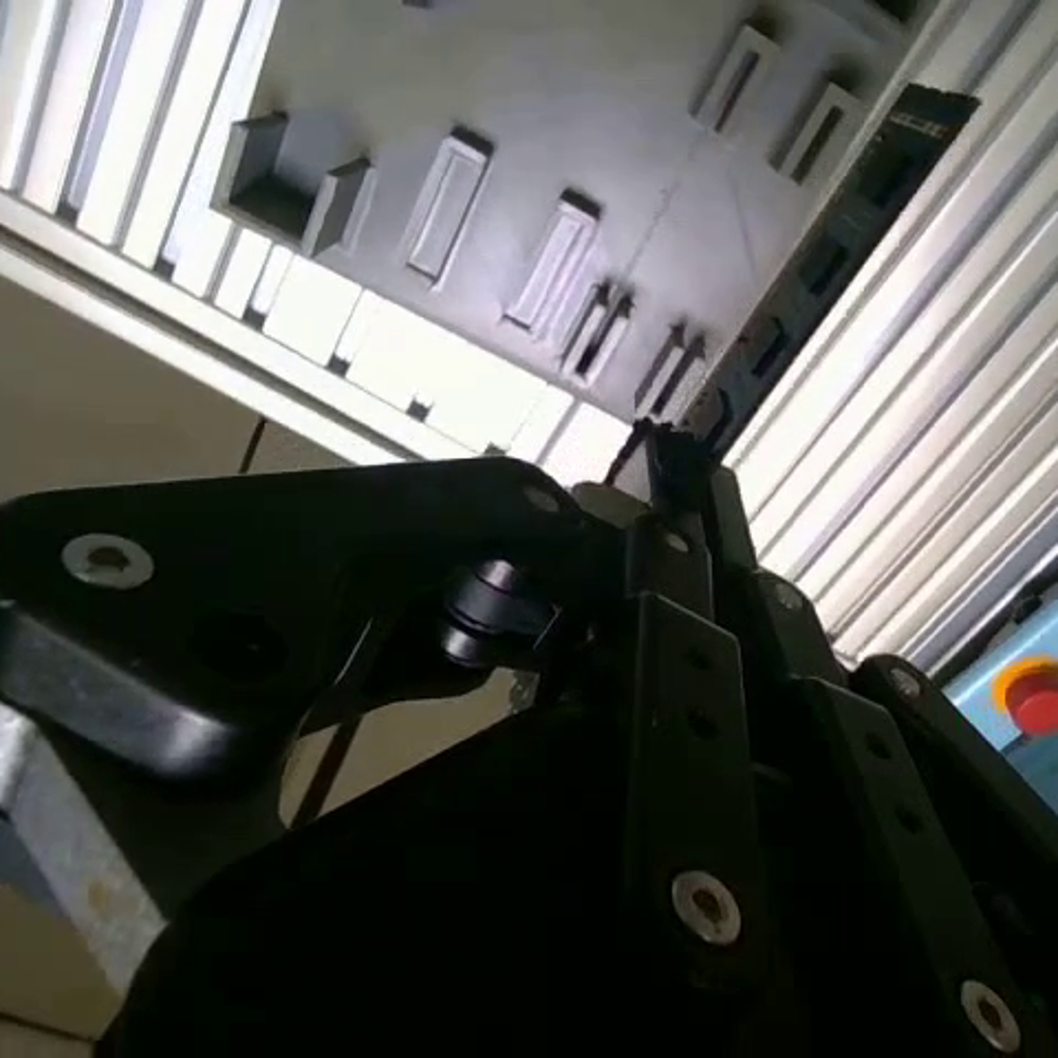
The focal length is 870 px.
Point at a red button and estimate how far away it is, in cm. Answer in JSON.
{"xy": [1041, 704], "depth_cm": 40.3}
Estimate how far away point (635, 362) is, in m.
0.375
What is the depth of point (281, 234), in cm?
31.7
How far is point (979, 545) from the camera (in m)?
0.430
